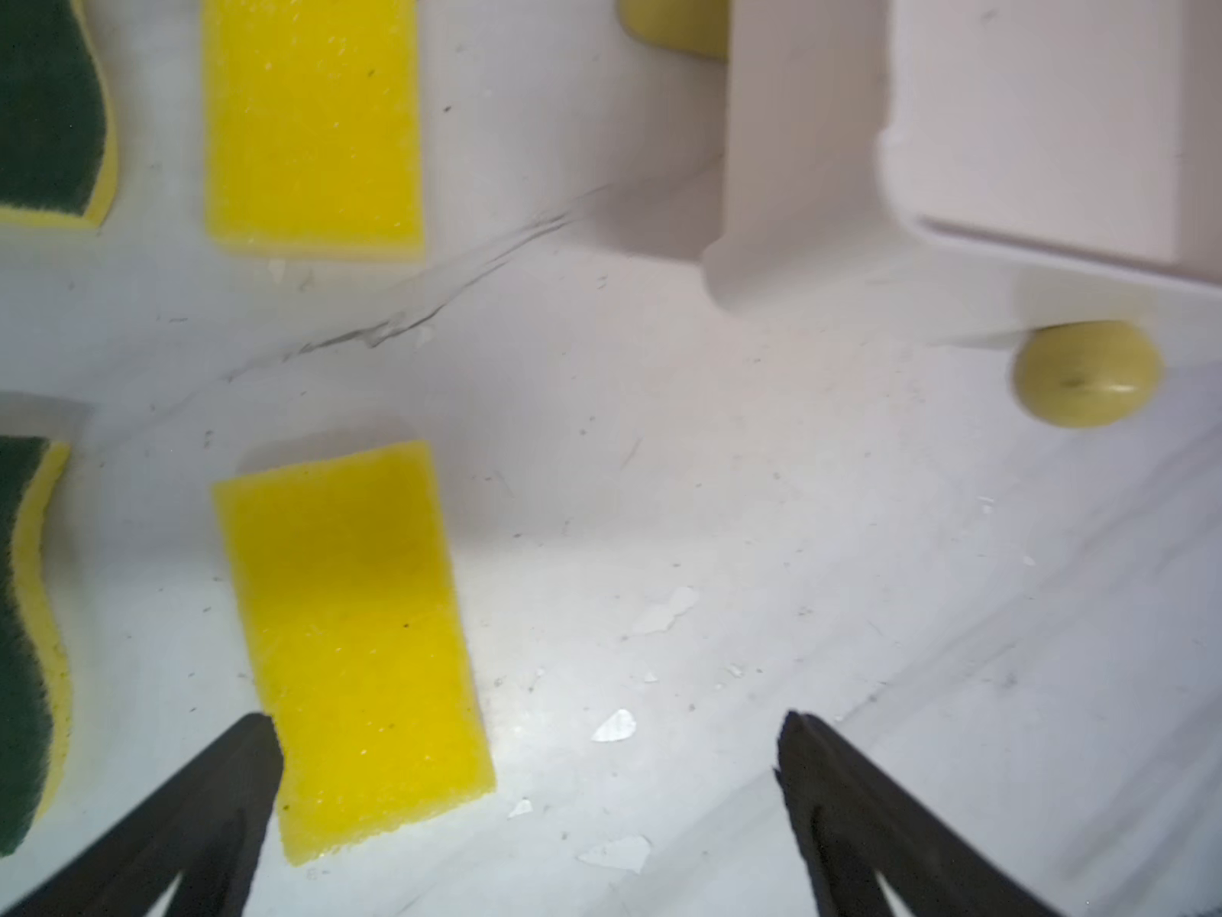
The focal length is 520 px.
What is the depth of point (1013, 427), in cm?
26.8
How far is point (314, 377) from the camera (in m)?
0.188
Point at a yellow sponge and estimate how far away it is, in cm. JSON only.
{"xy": [310, 65], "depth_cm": 17.4}
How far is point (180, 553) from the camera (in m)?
0.176
